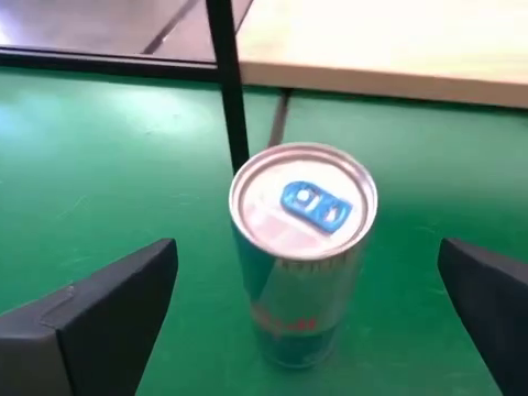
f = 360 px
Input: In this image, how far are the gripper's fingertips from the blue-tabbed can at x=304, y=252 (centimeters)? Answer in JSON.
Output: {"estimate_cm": 0.6}
